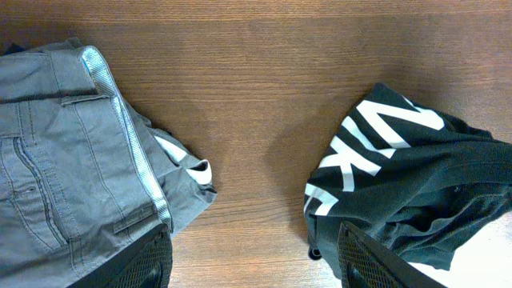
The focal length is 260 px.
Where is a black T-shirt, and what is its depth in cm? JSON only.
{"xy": [411, 178], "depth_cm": 29.5}
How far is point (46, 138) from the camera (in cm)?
24.9
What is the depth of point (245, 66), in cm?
34.0
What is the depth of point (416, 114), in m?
0.30
